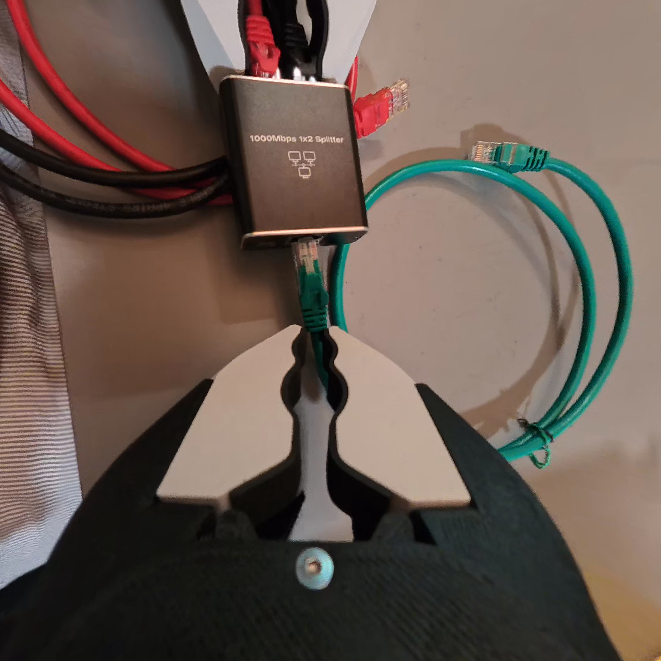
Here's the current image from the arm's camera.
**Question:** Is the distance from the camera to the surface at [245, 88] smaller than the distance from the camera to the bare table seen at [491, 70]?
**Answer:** yes

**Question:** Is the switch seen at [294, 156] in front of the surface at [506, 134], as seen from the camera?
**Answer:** yes

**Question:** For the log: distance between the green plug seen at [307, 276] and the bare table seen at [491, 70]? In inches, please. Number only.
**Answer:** 7.6

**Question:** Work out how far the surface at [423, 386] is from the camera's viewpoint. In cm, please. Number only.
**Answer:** 9.7

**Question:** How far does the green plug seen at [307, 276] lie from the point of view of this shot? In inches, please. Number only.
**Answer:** 5.4

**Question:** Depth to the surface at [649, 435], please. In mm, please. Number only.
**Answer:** 228

